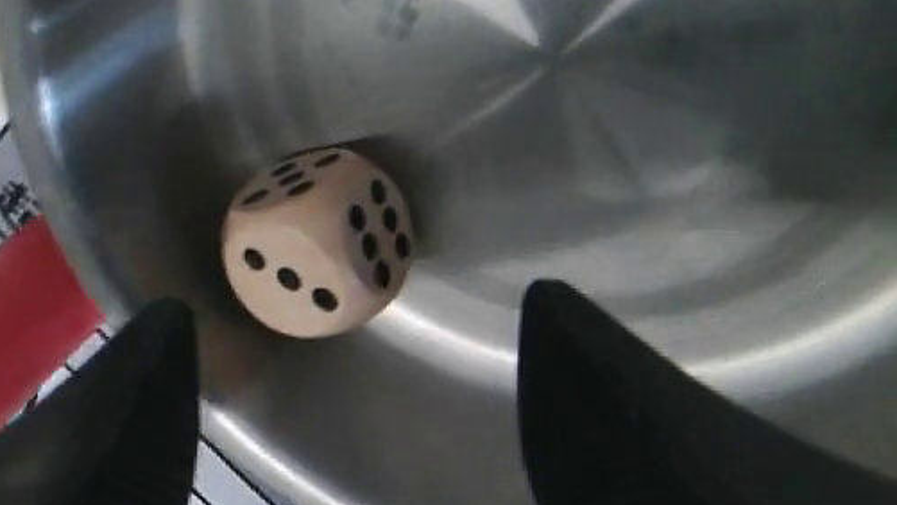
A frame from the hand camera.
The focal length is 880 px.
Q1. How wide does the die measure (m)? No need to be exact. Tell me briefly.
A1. 0.04 metres or so.

